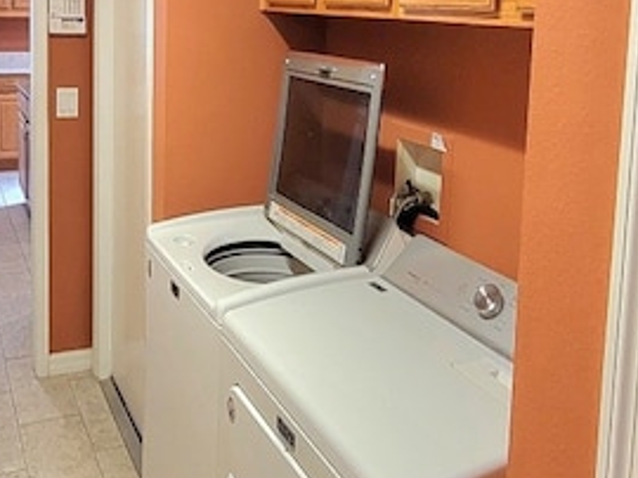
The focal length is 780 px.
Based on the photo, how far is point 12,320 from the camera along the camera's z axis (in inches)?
147

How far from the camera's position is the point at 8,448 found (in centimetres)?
275

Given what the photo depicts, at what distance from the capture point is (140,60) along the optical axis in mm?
2686

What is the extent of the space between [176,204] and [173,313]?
509 millimetres

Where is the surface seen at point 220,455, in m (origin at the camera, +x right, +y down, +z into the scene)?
(-0.22, 0.45, 1.72)

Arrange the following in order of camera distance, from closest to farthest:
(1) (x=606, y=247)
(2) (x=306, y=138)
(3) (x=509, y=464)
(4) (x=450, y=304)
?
(1) (x=606, y=247), (3) (x=509, y=464), (4) (x=450, y=304), (2) (x=306, y=138)

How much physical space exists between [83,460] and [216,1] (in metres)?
1.63

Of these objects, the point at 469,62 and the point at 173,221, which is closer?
the point at 469,62

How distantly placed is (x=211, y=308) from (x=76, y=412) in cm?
153

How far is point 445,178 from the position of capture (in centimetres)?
199

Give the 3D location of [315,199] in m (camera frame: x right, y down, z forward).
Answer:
(-0.02, -0.11, 2.12)

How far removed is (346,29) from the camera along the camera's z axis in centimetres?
235

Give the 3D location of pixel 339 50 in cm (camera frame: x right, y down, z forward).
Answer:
(6, -58, 240)

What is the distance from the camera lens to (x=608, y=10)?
854mm

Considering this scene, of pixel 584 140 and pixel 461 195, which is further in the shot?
pixel 461 195

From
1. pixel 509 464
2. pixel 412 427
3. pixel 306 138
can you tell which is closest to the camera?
pixel 509 464

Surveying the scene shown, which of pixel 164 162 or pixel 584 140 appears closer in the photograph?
pixel 584 140

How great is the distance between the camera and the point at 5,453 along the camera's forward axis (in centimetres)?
273

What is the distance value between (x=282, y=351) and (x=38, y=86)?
6.31ft

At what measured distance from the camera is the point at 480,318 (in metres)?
1.67

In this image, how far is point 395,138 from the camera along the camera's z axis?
215 centimetres

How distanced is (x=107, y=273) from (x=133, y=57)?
899mm

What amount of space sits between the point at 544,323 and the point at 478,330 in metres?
0.67
